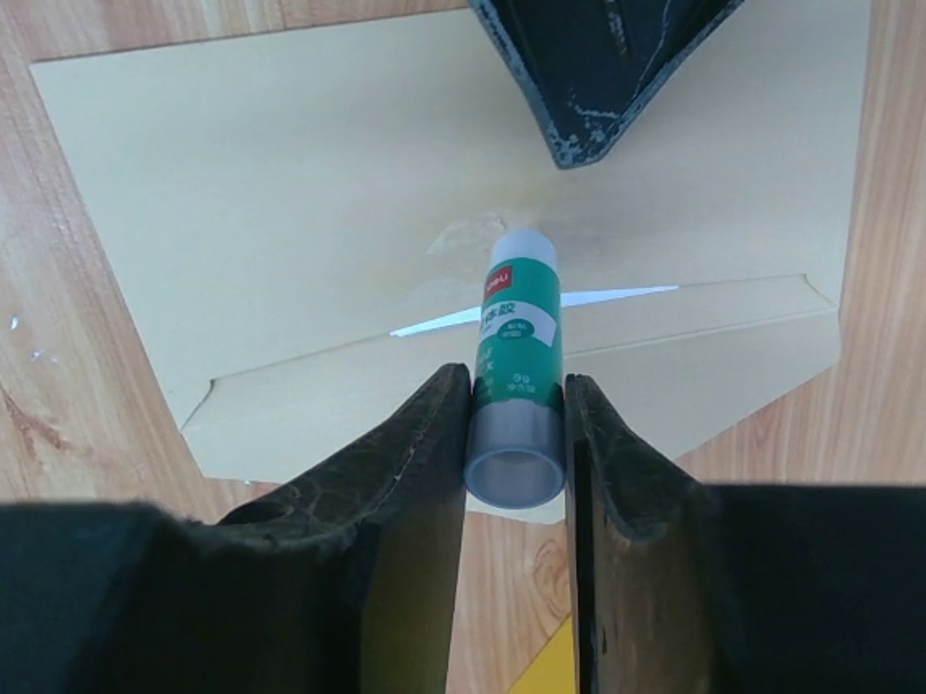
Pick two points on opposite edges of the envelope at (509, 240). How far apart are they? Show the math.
True size ~ 22.1 cm
Endpoints: (118, 286), (850, 200)
Size in the image = sqrt((850 - 118)**2 + (286 - 200)**2) = 737 px
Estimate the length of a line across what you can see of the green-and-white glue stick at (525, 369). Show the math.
True size ~ 1.7 cm
Endpoints: (476, 369), (560, 369)
Size in the image = 560 - 476 = 84 px
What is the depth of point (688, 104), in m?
0.199
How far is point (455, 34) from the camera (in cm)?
17.9
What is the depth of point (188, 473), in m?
0.226
